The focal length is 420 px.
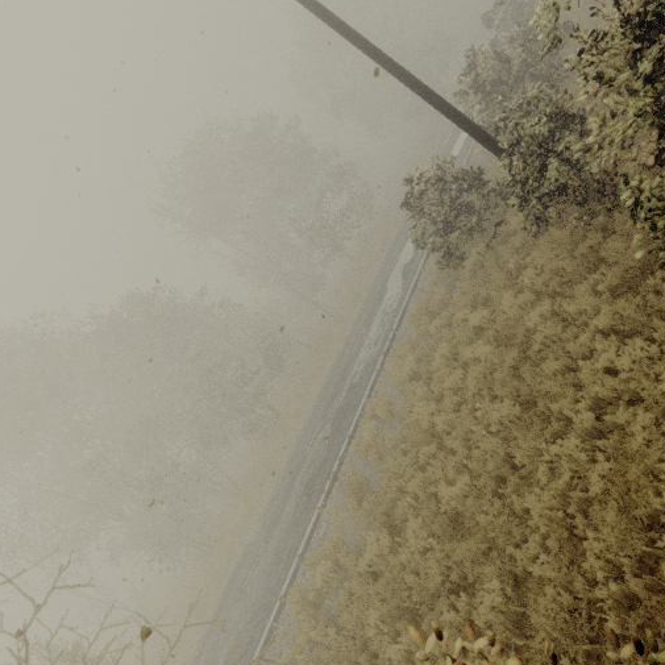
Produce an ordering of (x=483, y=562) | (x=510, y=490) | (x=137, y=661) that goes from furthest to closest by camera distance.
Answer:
(x=137, y=661), (x=510, y=490), (x=483, y=562)

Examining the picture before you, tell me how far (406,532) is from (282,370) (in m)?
20.3

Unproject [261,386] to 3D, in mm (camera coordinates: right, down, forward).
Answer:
(-4679, 3524, 27938)

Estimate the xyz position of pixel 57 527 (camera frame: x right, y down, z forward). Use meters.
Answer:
(-16.82, 11.88, 26.09)

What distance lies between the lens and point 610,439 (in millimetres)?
5578

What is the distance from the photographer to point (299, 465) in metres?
17.1

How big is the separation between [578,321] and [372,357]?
9623mm

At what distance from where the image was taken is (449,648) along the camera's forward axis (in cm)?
550

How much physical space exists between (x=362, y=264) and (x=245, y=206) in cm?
1265

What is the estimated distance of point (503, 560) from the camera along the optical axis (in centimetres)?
594

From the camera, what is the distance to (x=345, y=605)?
352 inches

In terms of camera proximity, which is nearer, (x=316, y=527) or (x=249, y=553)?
(x=316, y=527)

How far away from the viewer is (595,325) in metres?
6.84

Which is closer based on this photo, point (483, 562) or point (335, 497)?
point (483, 562)

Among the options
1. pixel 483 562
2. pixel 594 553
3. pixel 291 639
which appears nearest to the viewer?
pixel 594 553

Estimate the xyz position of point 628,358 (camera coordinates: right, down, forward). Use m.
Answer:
(3.90, 0.34, 5.55)

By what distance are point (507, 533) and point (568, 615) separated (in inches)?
69.0

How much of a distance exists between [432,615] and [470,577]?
1125 millimetres

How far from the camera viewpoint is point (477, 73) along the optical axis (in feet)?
47.4

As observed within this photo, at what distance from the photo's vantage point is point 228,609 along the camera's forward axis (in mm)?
15290

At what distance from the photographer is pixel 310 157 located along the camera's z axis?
99.2ft

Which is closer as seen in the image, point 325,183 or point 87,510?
point 87,510
